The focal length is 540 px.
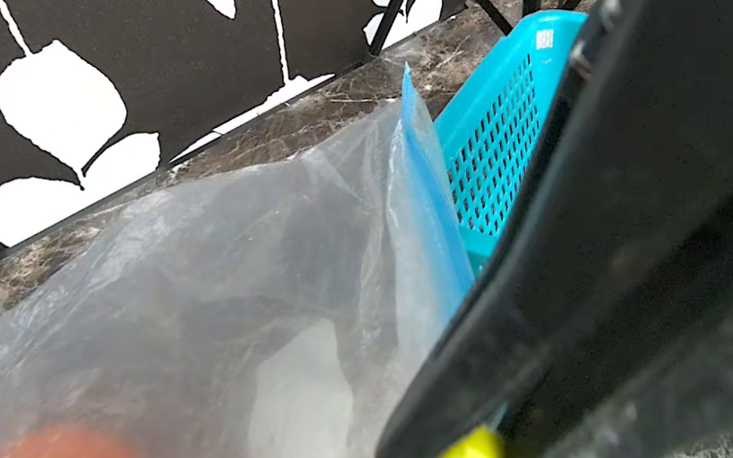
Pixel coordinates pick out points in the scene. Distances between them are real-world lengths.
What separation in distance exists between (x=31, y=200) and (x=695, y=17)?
51.2cm

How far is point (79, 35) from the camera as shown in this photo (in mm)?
441

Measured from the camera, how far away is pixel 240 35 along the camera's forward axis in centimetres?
52.7

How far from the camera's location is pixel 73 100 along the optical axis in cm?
45.8

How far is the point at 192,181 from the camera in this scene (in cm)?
43.3

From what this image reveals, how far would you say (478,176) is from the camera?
1.111 feet

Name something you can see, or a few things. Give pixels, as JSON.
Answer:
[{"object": "zip-top bag", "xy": [201, 293]}, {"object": "blue zip strip", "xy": [440, 228]}]

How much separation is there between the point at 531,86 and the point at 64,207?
1.268 ft

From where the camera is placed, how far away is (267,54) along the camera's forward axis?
0.555m

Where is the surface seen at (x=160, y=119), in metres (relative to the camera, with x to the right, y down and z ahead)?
(-0.176, -0.093, 0.512)

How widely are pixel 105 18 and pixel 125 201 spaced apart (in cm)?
13.2

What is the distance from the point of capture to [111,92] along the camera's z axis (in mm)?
474

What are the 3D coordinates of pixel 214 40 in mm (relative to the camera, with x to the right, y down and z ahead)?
(-132, -161, 513)

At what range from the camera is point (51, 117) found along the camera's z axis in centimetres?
45.4
